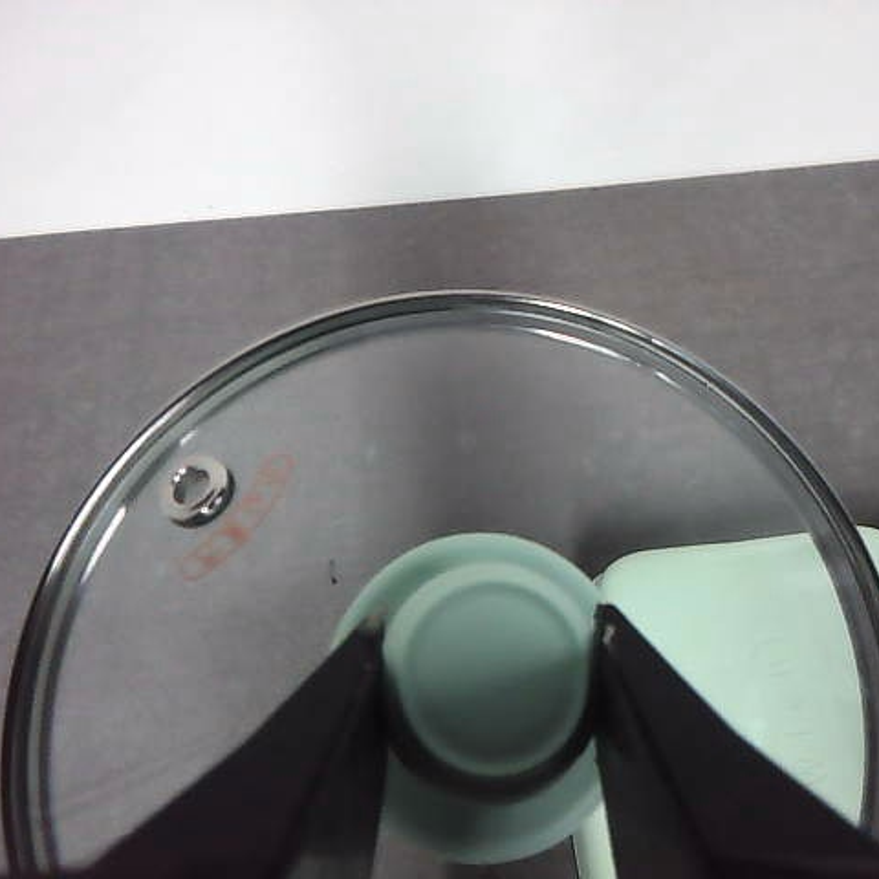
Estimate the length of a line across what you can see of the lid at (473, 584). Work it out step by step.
Real size ≈ 15.6 cm
Edges: (43, 584), (876, 584)
Size in pixels = 876 - 43 = 833 px
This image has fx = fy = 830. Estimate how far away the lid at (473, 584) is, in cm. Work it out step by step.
Distance = focal length · real size / size in pixels = 830 · 15.6 / 833 = 15.5 cm
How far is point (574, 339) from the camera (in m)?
0.174
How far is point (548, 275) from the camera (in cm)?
60.4
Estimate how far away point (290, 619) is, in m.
0.165
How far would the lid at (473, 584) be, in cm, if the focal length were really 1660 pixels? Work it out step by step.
Distance = focal length · real size / size in pixels = 1660 · 15.6 / 833 = 31.1 cm
